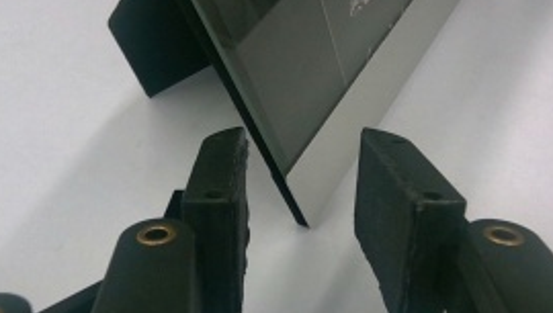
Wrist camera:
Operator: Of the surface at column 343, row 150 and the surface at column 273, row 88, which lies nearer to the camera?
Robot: Of the surface at column 343, row 150 and the surface at column 273, row 88, the lower depth value goes to the surface at column 273, row 88.
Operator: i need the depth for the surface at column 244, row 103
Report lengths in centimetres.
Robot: The range from the camera to the surface at column 244, row 103 is 9.5 cm.
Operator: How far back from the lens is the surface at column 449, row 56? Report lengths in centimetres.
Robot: The camera sees the surface at column 449, row 56 at a depth of 18.5 cm.
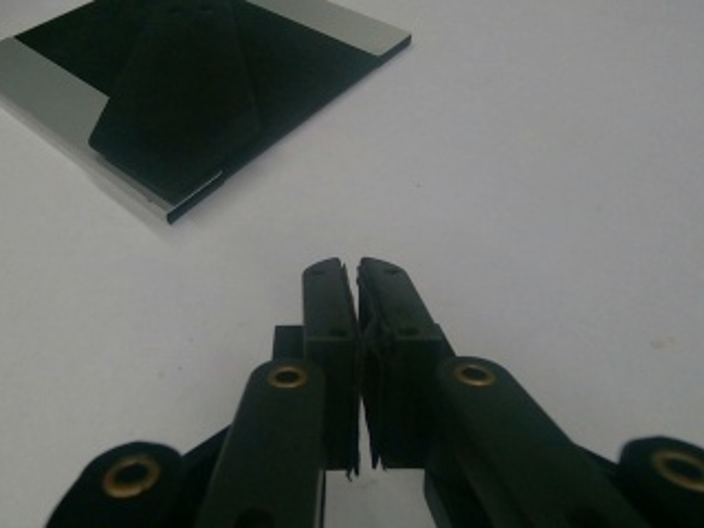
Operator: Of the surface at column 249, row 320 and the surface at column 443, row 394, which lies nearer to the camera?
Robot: Of the surface at column 249, row 320 and the surface at column 443, row 394, the lower depth value goes to the surface at column 443, row 394.
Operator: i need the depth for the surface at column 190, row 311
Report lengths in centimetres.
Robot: The range from the camera to the surface at column 190, row 311 is 14.9 cm.
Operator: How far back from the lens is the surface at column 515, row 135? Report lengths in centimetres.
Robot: The camera sees the surface at column 515, row 135 at a depth of 21.0 cm.
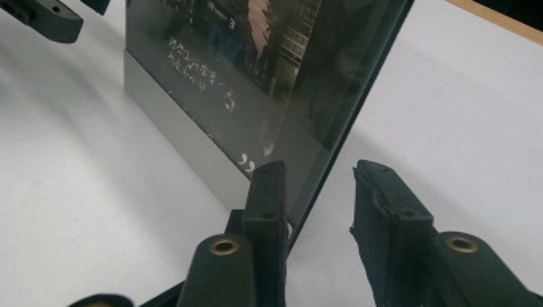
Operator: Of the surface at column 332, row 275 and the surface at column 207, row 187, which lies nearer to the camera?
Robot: Of the surface at column 332, row 275 and the surface at column 207, row 187, the lower depth value goes to the surface at column 332, row 275.
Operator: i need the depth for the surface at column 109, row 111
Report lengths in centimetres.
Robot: The range from the camera to the surface at column 109, row 111 is 21.9 cm.
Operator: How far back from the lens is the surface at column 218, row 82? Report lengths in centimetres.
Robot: The camera sees the surface at column 218, row 82 at a depth of 15.4 cm.
